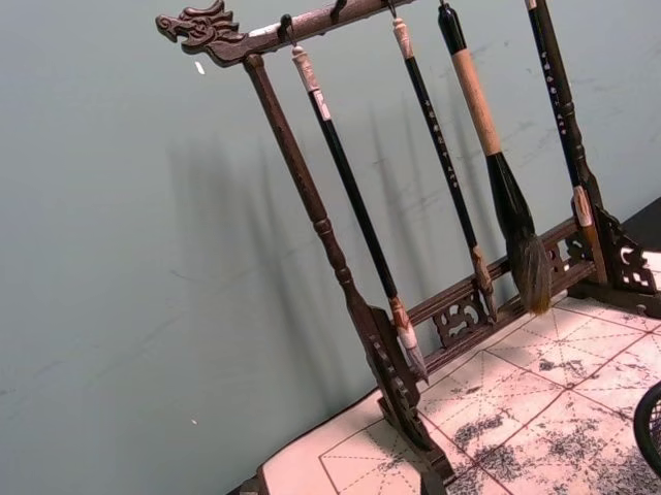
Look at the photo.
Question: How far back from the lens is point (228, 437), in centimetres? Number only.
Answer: 38.5

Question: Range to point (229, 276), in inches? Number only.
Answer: 14.3

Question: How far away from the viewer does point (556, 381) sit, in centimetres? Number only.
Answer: 28.7

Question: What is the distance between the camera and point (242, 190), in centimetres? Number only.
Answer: 35.3

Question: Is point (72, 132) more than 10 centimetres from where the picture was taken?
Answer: Yes

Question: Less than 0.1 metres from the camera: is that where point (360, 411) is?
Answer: No

